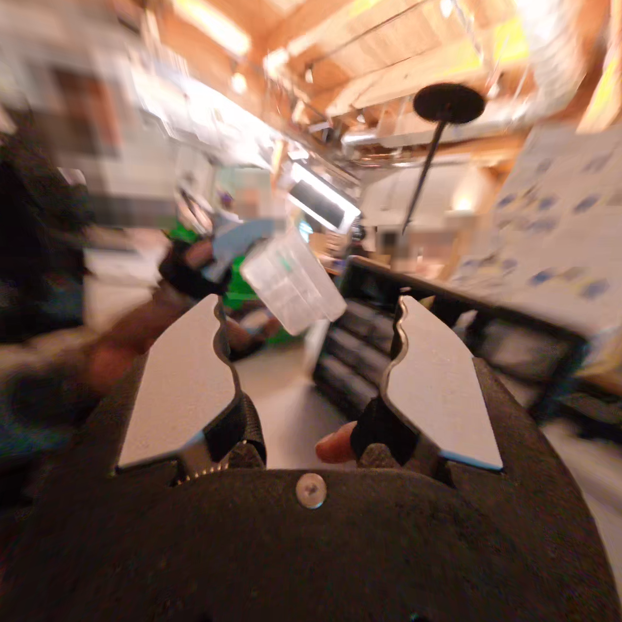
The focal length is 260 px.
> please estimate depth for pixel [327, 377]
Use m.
0.407 m
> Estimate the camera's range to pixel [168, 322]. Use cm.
19.9 cm
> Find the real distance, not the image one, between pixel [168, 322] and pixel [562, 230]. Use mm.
684 mm
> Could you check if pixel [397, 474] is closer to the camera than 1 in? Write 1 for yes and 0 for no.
0
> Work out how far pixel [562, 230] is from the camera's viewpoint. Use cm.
50.1 cm
